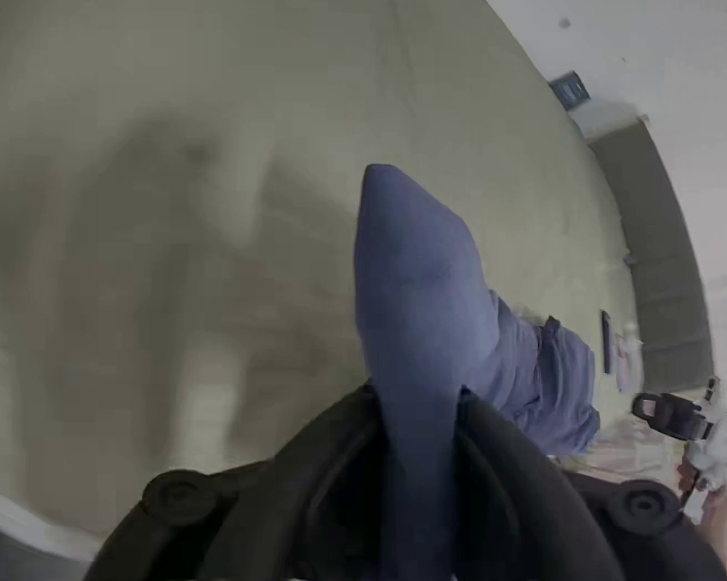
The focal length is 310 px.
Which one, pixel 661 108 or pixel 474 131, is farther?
pixel 661 108

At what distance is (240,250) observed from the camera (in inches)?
5.94

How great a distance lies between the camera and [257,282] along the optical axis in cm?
15.5

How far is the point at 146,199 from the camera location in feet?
0.401

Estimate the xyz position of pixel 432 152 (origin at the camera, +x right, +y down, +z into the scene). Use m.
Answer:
(0.061, -0.124, 0.260)

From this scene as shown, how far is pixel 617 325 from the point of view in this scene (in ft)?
2.212

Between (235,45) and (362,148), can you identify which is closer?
(235,45)

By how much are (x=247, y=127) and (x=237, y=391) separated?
138 millimetres

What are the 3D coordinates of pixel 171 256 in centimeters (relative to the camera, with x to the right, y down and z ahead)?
(-8.8, -1.2, 12.8)

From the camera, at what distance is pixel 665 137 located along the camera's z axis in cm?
95.1

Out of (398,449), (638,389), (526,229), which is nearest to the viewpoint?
(398,449)

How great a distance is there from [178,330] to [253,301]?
4.0cm

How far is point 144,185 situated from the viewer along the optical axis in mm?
121

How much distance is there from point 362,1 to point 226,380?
343mm

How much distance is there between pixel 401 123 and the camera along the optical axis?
0.236m

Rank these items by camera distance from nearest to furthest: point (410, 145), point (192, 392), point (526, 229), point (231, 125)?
point (192, 392) < point (231, 125) < point (410, 145) < point (526, 229)

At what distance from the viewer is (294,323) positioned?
164 millimetres

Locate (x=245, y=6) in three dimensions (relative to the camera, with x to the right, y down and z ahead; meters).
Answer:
(-0.094, -0.189, 0.148)

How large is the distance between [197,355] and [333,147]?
0.484 ft

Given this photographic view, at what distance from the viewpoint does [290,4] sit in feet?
0.562

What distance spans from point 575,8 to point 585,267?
933 mm

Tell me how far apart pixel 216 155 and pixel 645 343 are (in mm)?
1241
